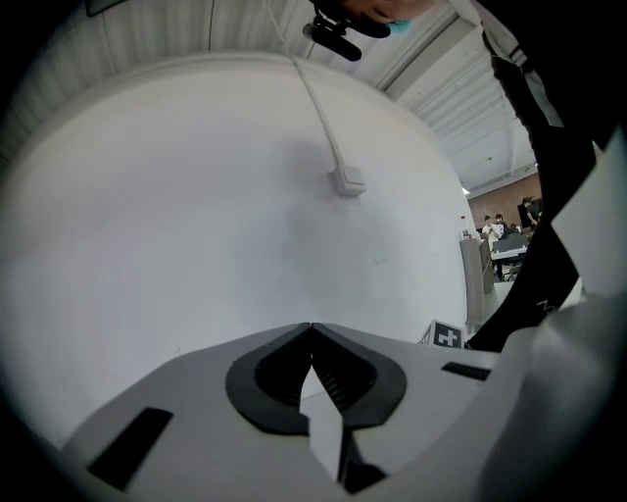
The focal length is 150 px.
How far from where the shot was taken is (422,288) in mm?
522

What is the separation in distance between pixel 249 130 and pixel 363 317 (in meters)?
0.642

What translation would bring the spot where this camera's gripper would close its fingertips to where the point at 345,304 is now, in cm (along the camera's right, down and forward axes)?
(8.3, 9.0, 26.4)

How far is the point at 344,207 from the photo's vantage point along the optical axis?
1.390 ft

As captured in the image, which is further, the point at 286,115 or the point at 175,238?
the point at 286,115

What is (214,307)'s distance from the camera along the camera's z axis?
0.858 ft

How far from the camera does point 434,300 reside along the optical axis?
1.809 ft

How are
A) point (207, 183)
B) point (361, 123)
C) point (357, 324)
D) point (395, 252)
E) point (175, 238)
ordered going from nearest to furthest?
point (175, 238) → point (207, 183) → point (357, 324) → point (395, 252) → point (361, 123)

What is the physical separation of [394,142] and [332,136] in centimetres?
46.7

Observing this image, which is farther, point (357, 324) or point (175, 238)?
point (357, 324)

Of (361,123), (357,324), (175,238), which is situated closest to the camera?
(175,238)

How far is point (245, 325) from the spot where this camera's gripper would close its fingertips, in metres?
0.246

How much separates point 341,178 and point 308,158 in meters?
0.123

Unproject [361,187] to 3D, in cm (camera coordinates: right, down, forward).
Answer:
(14.9, -18.6, 40.8)

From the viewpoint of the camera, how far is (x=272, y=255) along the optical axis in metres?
0.325

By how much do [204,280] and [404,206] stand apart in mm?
722

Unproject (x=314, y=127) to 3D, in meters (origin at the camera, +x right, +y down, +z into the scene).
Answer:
(0.015, -0.441, 0.444)

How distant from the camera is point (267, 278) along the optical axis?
0.313m

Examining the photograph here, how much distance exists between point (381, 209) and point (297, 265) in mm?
367

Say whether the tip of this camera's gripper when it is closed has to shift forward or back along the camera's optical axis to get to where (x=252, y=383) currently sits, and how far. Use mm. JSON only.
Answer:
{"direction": "back", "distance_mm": 68}

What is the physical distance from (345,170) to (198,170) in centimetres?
39.3

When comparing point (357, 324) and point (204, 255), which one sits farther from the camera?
point (357, 324)

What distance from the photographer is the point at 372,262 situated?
432 millimetres

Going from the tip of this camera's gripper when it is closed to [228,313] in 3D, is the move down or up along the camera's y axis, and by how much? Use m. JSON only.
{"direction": "down", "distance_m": 0.077}

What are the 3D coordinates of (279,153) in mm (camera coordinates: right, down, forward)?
(-88, -277, 374)

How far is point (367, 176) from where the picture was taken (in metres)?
0.492

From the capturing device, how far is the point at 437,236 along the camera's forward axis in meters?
0.645
